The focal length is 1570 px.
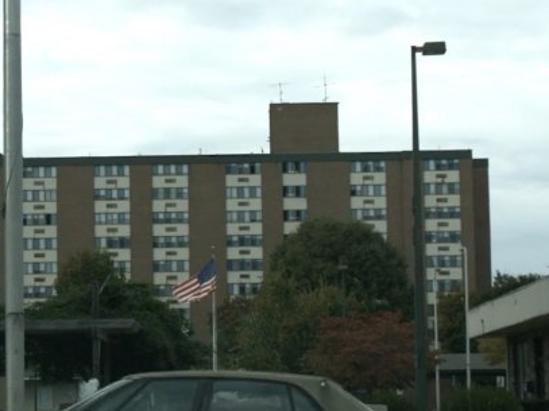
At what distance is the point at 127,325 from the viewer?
47081 millimetres

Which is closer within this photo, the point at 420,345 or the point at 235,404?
the point at 235,404

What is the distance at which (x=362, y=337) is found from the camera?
6245cm

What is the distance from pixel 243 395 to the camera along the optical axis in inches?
501

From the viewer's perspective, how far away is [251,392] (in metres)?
12.7

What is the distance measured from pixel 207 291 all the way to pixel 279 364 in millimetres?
15361

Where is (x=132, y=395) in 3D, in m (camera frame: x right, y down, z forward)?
(-1.14, 1.53, 12.60)

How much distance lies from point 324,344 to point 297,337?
10.5 metres

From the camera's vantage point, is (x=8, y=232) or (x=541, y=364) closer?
(x=8, y=232)

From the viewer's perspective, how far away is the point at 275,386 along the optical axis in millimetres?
12801

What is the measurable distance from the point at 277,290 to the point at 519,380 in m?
19.2

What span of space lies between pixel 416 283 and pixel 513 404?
367cm

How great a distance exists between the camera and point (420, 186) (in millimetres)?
33127

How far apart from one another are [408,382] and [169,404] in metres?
55.5

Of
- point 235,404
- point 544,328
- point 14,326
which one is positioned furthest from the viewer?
point 544,328

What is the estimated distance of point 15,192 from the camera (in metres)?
20.1

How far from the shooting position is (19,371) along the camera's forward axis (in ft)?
64.6

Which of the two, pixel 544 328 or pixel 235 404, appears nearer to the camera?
pixel 235 404

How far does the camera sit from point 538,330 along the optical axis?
54.4 metres

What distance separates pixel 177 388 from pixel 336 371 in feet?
165

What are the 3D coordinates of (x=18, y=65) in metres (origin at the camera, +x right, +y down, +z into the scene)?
(-3.35, -1.84, 20.40)

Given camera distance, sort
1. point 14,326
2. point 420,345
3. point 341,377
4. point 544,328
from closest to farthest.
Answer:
1. point 14,326
2. point 420,345
3. point 544,328
4. point 341,377

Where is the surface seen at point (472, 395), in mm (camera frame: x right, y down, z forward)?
(3622, 3487, 29158)
